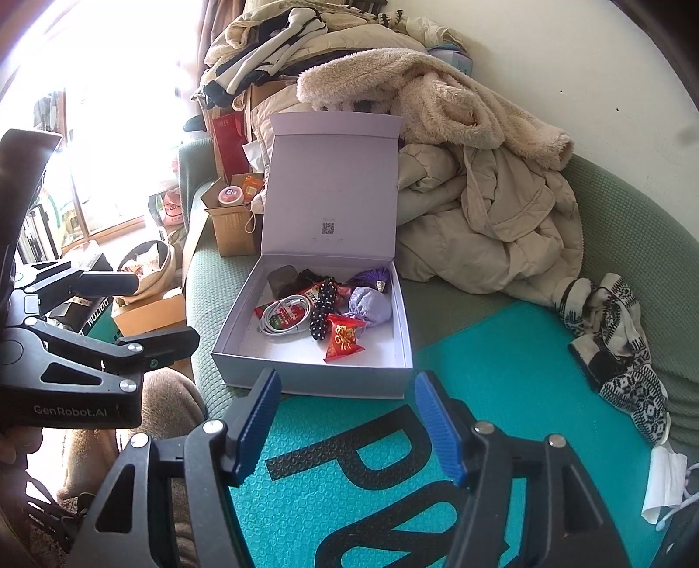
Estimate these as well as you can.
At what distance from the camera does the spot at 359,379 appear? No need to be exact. 11 in
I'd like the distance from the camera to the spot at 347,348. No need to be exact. 13 in
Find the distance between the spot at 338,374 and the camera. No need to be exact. 11 in
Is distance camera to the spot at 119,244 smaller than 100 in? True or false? True
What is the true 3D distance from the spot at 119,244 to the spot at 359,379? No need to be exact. 82 in
